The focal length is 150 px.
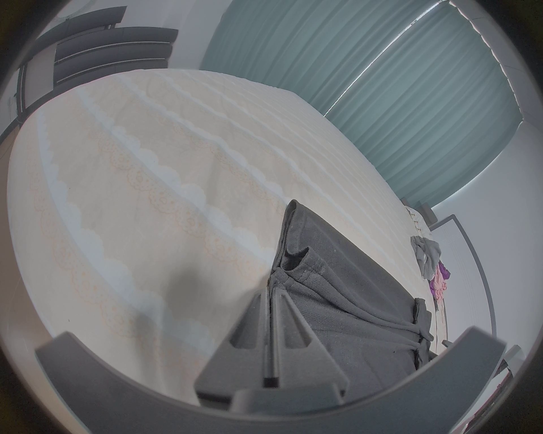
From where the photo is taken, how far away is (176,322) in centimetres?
6.4

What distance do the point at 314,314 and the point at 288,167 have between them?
18.8 centimetres

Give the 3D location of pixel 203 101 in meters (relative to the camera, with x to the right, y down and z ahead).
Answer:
(-0.118, -0.202, 0.200)

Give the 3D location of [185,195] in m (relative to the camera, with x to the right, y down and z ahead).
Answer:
(-0.068, -0.017, 0.106)

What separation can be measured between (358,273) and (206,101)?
35.7 centimetres

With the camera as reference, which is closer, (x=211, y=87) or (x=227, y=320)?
(x=227, y=320)

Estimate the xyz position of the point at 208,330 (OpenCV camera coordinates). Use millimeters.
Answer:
(-39, 69, 71)

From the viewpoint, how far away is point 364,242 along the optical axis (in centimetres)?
23.7

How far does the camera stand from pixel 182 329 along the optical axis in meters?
0.064

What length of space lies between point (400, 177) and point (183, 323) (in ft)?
6.623

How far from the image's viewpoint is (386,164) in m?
1.287

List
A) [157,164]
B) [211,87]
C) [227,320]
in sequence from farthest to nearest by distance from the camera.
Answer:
[211,87]
[157,164]
[227,320]

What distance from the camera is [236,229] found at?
0.118 m

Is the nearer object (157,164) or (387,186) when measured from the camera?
(157,164)

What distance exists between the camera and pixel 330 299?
0.126m

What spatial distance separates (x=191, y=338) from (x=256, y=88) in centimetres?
66.6

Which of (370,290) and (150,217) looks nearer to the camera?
(150,217)

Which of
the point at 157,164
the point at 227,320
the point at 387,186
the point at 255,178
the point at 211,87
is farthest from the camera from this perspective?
the point at 387,186

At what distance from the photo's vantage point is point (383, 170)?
4.383 ft

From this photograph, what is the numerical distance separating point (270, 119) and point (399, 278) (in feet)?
1.535

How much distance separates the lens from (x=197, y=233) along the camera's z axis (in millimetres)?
98

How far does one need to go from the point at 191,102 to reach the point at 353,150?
2.986 ft

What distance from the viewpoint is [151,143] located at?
10.7 centimetres
